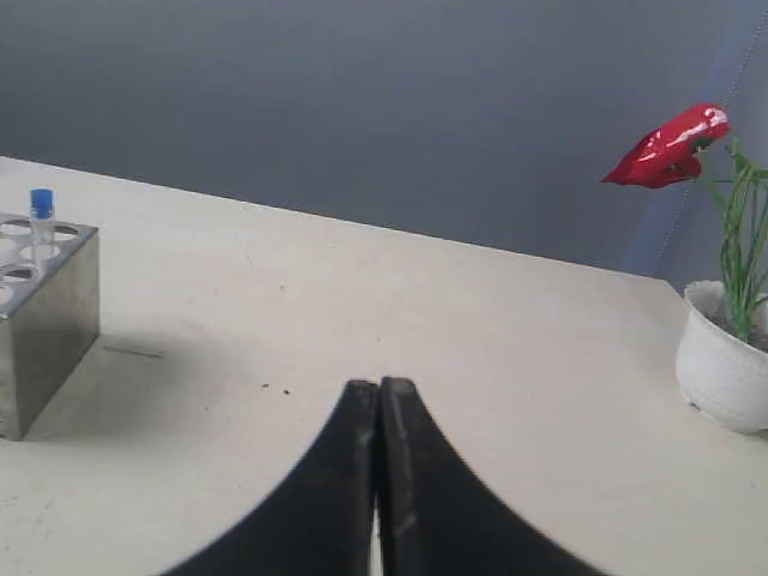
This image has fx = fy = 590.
Exercise: find the lateral displacement from the fingertips to the round white pot at (x=720, y=384). In mm, please. Count right as positive.
+267
What forward distance along the approach axis separates the fingertips from the round white pot at (x=720, y=384) in mm?
299
